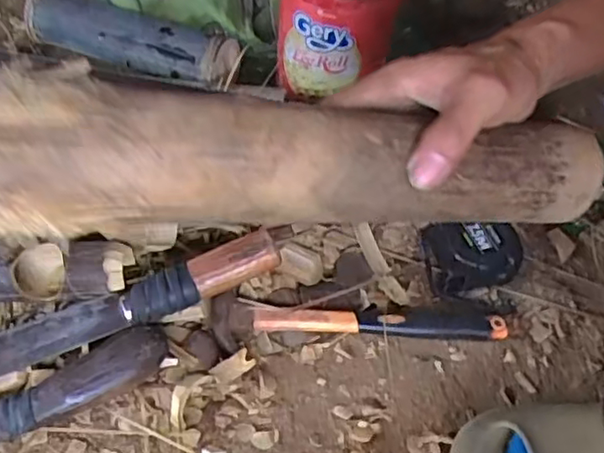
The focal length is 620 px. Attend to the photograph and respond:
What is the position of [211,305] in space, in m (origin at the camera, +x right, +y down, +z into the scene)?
(-0.082, 0.071, 0.555)

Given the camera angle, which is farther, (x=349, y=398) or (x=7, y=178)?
(x=349, y=398)

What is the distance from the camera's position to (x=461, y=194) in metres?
0.351

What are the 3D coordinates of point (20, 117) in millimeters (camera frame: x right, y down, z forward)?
(-115, -45, 247)

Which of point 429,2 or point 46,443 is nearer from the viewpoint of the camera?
point 46,443

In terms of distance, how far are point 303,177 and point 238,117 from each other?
43mm

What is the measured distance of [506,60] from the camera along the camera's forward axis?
34.3 centimetres

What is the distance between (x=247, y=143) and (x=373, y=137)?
0.235ft

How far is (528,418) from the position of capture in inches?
19.86

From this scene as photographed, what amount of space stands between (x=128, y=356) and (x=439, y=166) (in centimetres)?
30.6

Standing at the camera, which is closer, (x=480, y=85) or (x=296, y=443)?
(x=480, y=85)

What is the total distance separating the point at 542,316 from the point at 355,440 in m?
0.220

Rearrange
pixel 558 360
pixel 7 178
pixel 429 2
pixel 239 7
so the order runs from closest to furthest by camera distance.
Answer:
pixel 7 178 < pixel 558 360 < pixel 239 7 < pixel 429 2

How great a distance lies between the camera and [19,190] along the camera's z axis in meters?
0.250

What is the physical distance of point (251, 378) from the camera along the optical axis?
0.539 meters

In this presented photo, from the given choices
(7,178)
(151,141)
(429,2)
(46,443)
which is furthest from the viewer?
(429,2)

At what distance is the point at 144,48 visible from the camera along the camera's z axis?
731 mm

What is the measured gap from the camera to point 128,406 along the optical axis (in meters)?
0.512

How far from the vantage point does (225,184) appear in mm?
289

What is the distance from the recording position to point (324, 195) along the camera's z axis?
1.034ft

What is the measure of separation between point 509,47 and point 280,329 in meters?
0.316

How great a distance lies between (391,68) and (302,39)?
0.364m

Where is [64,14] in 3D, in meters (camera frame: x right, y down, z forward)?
(-0.289, -0.257, 0.738)
